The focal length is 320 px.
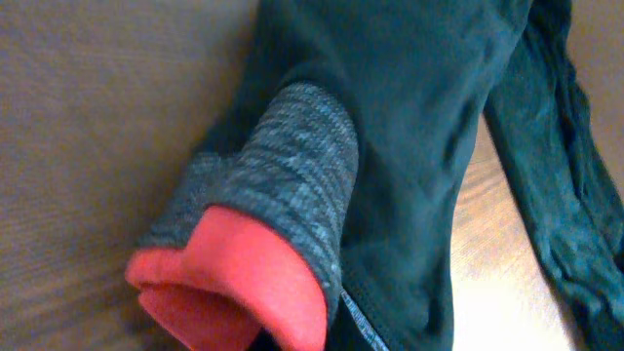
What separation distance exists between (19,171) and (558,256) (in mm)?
456

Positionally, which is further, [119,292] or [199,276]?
[119,292]

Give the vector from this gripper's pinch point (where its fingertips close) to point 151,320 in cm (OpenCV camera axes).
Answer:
(-5.3, 1.5, 1.0)

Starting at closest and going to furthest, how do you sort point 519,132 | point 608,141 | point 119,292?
point 119,292
point 519,132
point 608,141

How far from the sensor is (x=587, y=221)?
18.45 inches

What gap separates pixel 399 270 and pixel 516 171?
25.2 cm

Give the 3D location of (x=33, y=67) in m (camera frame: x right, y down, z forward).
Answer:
(-0.091, -0.036, 0.102)

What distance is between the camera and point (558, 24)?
19.07 inches

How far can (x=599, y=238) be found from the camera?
1.551ft

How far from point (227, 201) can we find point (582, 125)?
627mm

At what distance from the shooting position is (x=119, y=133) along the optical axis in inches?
4.46

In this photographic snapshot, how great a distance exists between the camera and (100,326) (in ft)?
0.32

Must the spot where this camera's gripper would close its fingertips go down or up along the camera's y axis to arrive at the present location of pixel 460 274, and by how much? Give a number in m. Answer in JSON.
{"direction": "down", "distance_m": 0.038}

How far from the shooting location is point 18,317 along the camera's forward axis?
0.09 m

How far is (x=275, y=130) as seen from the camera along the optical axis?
113 mm

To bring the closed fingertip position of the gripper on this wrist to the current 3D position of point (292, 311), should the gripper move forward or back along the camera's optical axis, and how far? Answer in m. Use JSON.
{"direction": "back", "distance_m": 0.026}

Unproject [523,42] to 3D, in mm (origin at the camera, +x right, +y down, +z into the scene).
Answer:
(308, -197, 460)

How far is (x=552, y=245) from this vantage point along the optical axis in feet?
1.17

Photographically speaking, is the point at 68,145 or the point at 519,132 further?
the point at 519,132

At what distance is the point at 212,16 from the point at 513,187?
0.34 metres

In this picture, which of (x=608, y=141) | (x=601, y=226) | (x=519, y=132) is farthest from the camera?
(x=608, y=141)

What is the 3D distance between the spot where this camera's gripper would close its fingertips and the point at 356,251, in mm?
69

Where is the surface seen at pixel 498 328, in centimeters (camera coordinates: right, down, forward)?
(14.5, 11.8, 24.4)

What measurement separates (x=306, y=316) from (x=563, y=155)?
1.771ft

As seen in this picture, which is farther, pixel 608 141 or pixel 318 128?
pixel 608 141

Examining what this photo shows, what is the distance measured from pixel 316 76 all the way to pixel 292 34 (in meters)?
0.04

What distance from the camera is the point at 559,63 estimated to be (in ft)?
1.60
